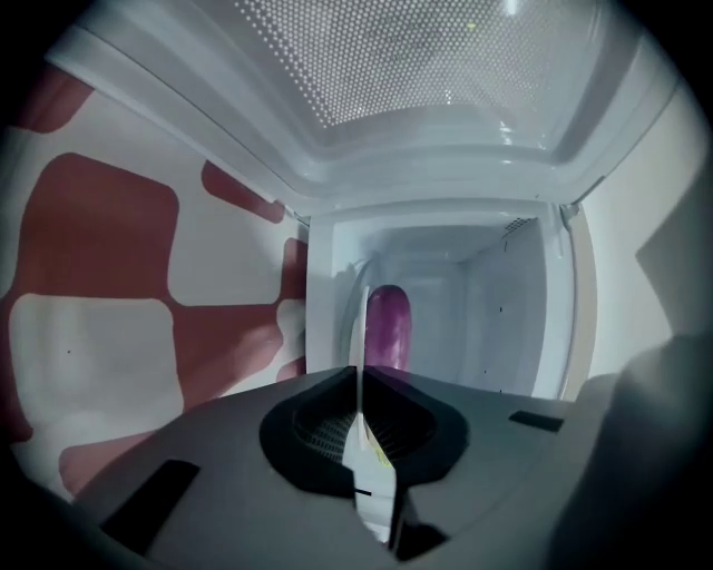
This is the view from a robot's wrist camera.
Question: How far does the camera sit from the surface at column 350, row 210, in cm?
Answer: Close to 12.7 cm.

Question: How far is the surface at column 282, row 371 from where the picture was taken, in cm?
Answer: 14.2 cm, roughly.

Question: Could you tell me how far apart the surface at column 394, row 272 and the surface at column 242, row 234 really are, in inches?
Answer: ~11.7 in

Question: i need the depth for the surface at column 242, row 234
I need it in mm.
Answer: Estimated at 108 mm.

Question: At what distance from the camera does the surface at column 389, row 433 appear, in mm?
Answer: 71 mm, roughly.

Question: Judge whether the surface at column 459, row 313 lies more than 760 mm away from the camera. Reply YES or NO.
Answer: NO

